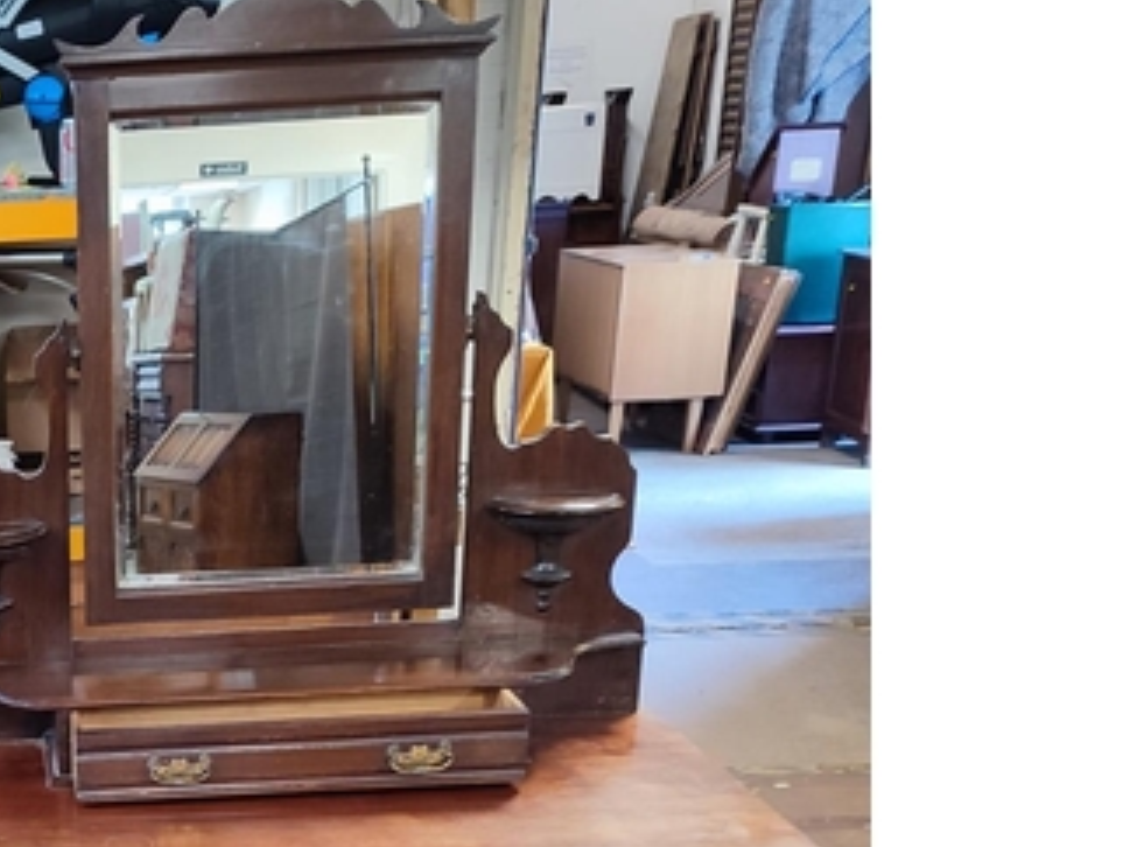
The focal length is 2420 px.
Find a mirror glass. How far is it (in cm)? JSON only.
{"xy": [274, 341], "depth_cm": 243.2}
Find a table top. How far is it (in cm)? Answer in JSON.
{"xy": [320, 841], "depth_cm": 235.9}
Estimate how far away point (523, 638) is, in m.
2.557
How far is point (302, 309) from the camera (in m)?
2.429
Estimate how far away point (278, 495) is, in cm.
246.1
